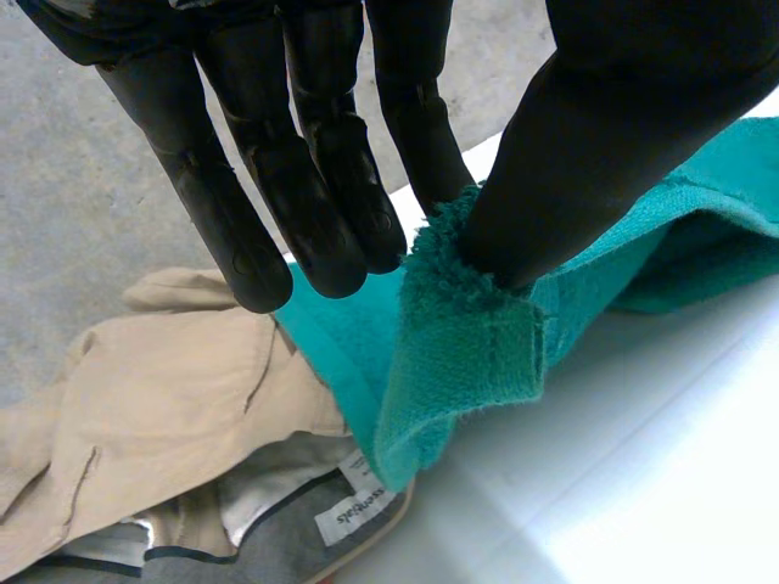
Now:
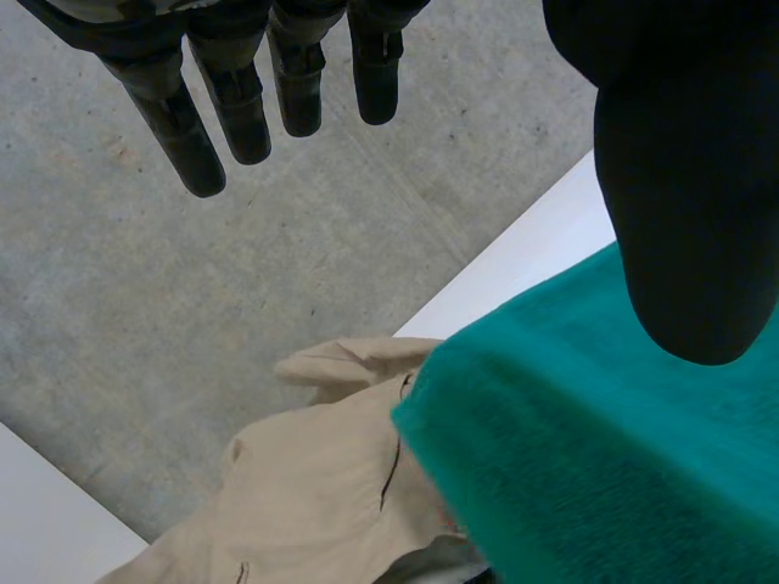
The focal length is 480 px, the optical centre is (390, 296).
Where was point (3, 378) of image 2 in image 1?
out of view
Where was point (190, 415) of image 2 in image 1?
[31, 299]
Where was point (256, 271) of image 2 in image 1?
[139, 162]
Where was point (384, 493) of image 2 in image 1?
[250, 399]
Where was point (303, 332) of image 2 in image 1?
[179, 239]
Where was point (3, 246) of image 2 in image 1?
out of view
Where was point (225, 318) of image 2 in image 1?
[93, 204]
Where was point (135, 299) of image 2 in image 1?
out of view
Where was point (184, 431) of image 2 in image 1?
[20, 315]
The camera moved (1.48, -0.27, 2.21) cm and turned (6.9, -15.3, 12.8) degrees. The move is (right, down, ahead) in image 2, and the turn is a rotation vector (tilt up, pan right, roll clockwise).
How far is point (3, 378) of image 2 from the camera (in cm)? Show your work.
Match in image 1: out of view, so can't triangulate
Depth ≈ 57.3 cm
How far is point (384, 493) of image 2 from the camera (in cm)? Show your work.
Match in image 1: (250, 399)
Lens distortion: small
Without the rotation = (250, 399) rotated by (-6.9, 15.3, -12.8) degrees = (411, 471)
Shift in x = 411 − 384 = 27 px
Pixels from centre = 411 − 390 = 21 px
Depth = (focal length × move right − pixels from centre × move ahead) ÷ shift = (480 × 1.48 − 21 × 2.21) ÷ 27 = (710.4 − 46.41) ÷ 27 = 663.99 ÷ 27 = 24.6 cm
